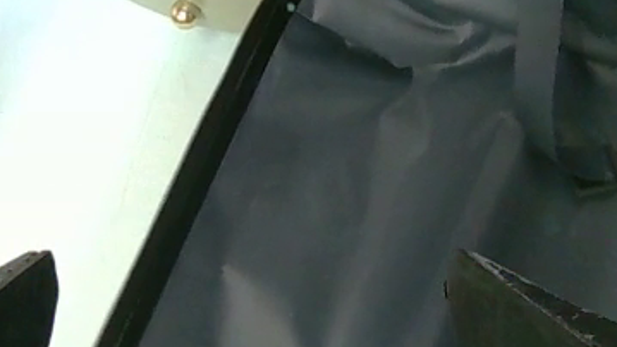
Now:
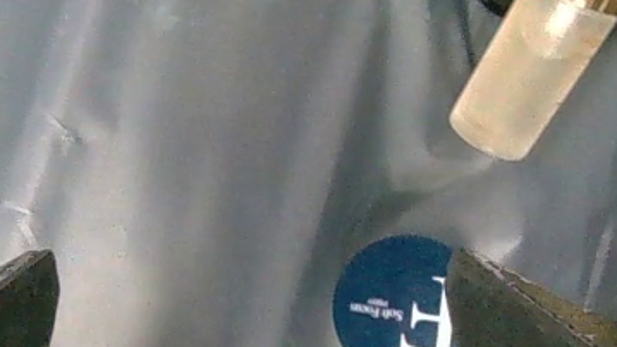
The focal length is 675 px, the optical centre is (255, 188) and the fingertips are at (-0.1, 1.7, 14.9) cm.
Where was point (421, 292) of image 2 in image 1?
out of view
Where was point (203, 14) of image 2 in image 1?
[586, 227]
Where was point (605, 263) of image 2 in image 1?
out of view
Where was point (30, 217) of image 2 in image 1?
out of view
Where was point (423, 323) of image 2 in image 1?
out of view
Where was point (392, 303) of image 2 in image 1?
out of view
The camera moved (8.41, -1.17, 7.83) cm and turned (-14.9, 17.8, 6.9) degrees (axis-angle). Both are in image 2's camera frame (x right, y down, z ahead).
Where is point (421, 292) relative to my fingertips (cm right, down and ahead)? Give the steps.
Same point in image 1: out of view, so can't triangulate
Estimated depth ~ 27.7 cm
Right of the camera = (x - centre x) * depth / focal length = (421 - 255) * 27.7 / 675 = 6.8 cm
Down from the camera = (y - centre y) * depth / focal length = (292 - 188) * 27.7 / 675 = 4.3 cm
From the fingertips = (right, down, depth) - fingertips = (6.8, 4.3, 27.7) - (-0.1, 1.7, 14.9) = (6.9, 2.6, 12.8) cm
Between the fingers? no
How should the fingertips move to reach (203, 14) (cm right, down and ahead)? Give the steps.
Same point in image 1: (586, 227)
Lens distortion: small
Without the rotation = (586, 227) rotated by (14.9, -17.8, -6.9) degrees = (350, 28)
Disparity in x = 350 - 203 = 147 px
Pixels from centre = 350 - 255 = 95 px
Depth = (focal length * move right - pixels from centre * move ahead) / disparity = (675 * 8.41 - 95 * 7.83) / 147 = (5676.75 - 743.85) / 147 = 4932.9 / 147 = 33.6 cm
Right of the camera = (x - centre x) * depth / focal length = (203 - 255) * 33.6 / 675 = -2.6 cm
Down from the camera = (y - centre y) * depth / focal length = (14 - 188) * 33.6 / 675 = -8.7 cm
From the fingertips = (right, down, depth) - fingertips = (-2.6, -8.7, 33.6) - (-0.1, 1.7, 14.9) = (-2.5, -10.4, 18.7) cm
Between the fingers? no
